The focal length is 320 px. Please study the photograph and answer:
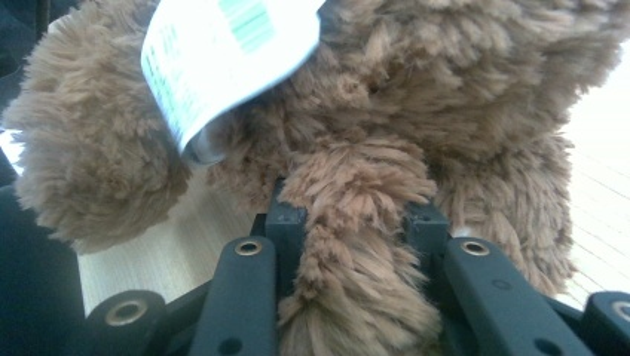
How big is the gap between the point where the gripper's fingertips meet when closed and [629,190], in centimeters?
13.9

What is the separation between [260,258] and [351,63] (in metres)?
0.048

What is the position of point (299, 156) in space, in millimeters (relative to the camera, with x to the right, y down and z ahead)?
(-4, -5, 84)

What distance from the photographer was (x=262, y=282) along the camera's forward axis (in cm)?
6.1

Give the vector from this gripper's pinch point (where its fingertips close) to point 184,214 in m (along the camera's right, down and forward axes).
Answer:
(-0.077, 0.013, 0.058)

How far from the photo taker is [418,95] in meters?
0.079

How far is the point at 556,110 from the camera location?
0.083m

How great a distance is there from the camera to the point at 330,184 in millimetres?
78

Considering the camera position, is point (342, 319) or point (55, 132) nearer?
point (342, 319)

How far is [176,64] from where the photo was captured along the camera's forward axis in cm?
8.1

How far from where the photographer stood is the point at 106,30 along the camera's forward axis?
0.310 feet

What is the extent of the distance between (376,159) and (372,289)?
0.032m

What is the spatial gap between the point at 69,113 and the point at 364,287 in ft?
0.303

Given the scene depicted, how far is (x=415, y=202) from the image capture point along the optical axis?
8.2 cm

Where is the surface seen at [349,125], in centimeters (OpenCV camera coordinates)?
(0.9, -1.3, 8.2)

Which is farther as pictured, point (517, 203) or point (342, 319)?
point (517, 203)

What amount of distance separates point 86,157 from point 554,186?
135 millimetres

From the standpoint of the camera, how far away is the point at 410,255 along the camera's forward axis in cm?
7.6

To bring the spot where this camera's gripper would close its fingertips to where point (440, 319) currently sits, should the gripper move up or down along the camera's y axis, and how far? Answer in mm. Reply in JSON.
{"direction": "down", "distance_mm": 24}

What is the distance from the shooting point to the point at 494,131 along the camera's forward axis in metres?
0.085

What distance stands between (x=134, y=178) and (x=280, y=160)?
47mm

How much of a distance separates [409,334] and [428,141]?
0.158 feet

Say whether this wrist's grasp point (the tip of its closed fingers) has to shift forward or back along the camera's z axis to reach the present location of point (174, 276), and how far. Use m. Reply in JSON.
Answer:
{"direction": "forward", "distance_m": 0.034}

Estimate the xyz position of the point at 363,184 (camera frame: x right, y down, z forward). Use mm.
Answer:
(12, 2, 78)
